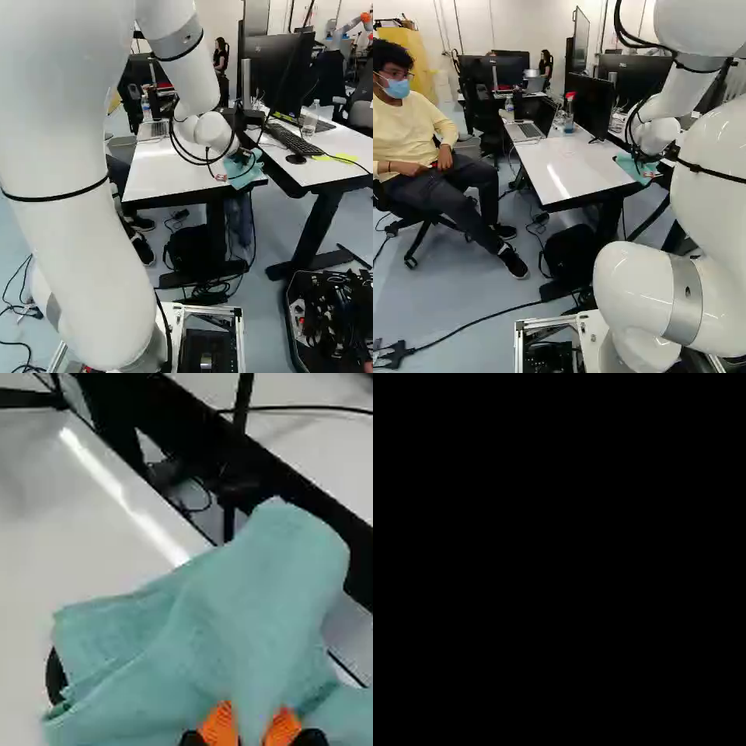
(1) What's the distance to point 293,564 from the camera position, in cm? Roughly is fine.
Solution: 18
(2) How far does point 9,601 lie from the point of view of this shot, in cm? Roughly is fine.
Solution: 29
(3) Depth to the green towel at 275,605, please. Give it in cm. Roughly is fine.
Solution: 17
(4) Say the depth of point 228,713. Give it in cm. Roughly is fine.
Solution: 15
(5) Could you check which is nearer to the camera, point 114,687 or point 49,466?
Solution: point 114,687
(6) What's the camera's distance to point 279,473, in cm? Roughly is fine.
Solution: 33
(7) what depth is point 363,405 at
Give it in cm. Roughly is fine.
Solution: 36
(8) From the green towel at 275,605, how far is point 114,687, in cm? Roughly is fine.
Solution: 9
